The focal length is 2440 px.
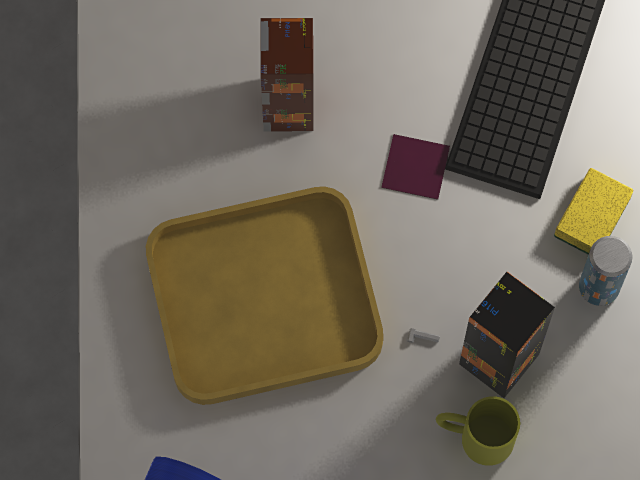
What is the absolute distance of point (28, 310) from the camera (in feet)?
13.47

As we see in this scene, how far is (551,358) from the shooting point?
3.10 metres

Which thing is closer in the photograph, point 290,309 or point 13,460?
point 290,309

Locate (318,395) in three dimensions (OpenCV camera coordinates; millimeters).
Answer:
(-2, 197, 3088)

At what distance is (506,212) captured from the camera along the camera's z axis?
316.5cm

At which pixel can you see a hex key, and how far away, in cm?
(421, 335), 310.4 cm

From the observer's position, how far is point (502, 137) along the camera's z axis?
3.18 meters

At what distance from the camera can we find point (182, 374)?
309.3 cm

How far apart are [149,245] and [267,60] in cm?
29.6

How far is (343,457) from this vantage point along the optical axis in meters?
3.06

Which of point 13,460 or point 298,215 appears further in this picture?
point 13,460

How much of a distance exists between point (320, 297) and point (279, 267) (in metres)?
0.07

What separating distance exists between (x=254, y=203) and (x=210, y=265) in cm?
9.8

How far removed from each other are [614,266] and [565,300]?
142 mm

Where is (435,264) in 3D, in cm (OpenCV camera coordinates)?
(14.9, 3.2, 314.2)

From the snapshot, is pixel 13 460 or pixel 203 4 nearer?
pixel 203 4

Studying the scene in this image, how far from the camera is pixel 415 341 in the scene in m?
3.11

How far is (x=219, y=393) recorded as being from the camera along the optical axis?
3.06 m

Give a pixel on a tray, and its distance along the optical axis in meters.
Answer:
[264, 295], 3.126 meters
